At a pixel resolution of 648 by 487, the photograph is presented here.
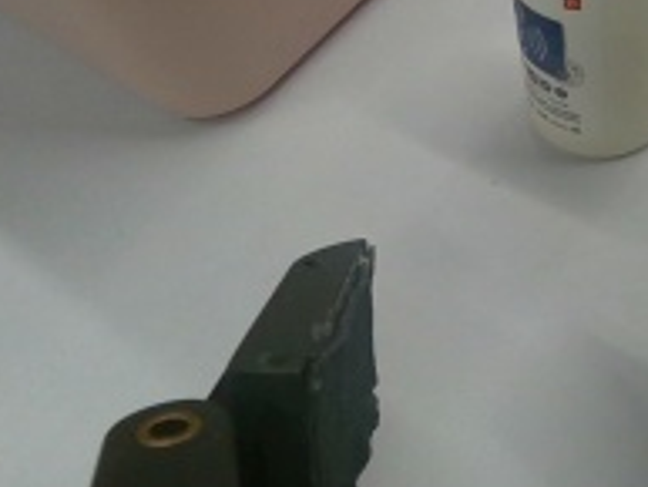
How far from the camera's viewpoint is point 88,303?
0.169 metres

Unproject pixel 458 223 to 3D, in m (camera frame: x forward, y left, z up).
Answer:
(0.148, -0.028, 0.004)

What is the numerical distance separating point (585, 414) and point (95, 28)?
0.124m

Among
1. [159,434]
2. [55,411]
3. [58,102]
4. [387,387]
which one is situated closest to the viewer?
[159,434]

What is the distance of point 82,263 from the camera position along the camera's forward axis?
6.93 inches

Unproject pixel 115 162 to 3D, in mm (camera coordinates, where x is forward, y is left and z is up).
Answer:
(189, 48, 19)

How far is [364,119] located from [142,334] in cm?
6.7

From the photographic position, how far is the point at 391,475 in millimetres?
126

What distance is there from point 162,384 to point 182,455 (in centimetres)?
9.0

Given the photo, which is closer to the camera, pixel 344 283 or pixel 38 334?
pixel 344 283

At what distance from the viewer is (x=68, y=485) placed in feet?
0.485

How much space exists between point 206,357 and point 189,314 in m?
0.011

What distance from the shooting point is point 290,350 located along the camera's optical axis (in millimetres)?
74

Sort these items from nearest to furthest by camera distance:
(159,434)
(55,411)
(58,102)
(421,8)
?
(159,434), (55,411), (421,8), (58,102)

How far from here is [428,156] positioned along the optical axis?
0.522 ft

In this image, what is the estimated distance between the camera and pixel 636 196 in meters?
0.137

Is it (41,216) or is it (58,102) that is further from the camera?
(58,102)

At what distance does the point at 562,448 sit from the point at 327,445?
0.061 m

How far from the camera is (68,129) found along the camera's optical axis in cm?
20.1

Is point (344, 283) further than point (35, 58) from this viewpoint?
No

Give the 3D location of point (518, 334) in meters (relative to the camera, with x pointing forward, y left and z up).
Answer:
(0.131, -0.036, -0.017)

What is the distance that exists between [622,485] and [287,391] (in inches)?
2.80

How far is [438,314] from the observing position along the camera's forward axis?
0.139 metres
